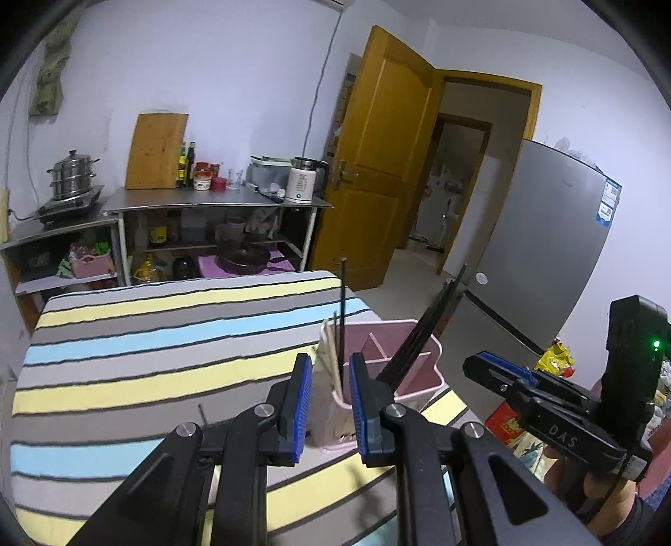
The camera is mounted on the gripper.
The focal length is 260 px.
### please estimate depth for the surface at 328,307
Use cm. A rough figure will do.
57

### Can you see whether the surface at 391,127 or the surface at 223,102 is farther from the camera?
surface at 391,127

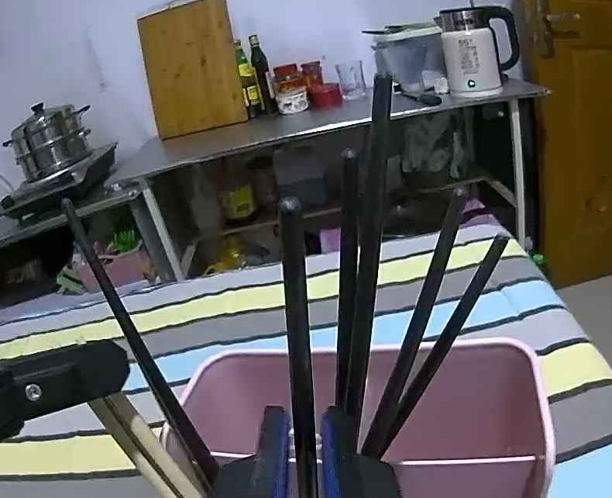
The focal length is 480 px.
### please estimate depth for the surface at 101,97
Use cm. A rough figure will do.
152

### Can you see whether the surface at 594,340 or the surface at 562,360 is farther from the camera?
surface at 594,340

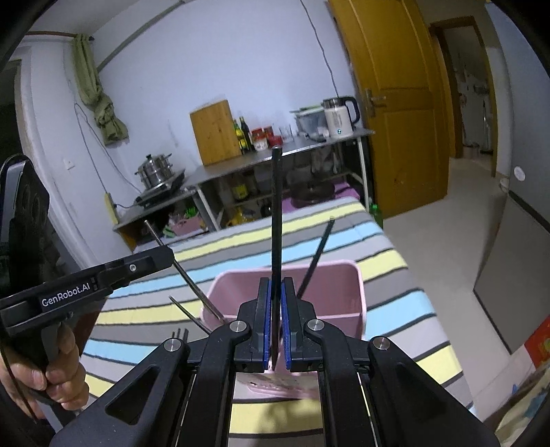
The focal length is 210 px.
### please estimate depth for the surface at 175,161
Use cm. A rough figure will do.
150

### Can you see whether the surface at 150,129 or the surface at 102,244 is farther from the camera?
surface at 150,129

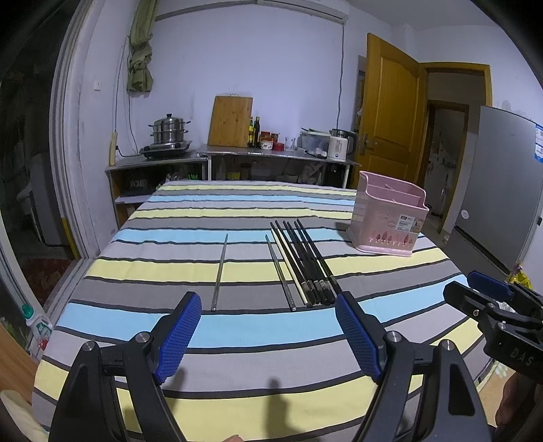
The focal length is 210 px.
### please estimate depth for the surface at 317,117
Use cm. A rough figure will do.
162

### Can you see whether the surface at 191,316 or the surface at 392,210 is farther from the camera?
surface at 392,210

